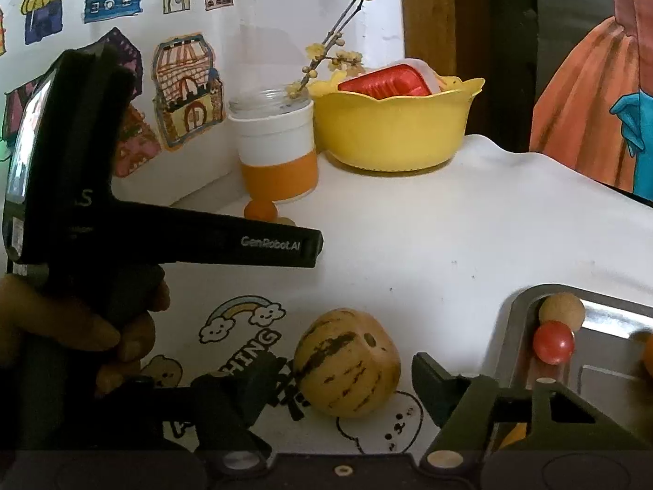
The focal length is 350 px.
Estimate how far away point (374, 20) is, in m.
0.427
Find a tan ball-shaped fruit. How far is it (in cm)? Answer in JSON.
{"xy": [562, 309], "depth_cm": 17.5}
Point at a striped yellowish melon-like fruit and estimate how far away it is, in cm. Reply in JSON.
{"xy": [347, 363], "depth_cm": 13.6}
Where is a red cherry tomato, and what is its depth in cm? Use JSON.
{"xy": [553, 342], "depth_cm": 16.3}
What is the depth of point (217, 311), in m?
0.227
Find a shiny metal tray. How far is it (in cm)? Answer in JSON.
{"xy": [619, 323], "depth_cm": 17.5}
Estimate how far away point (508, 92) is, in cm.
56.4
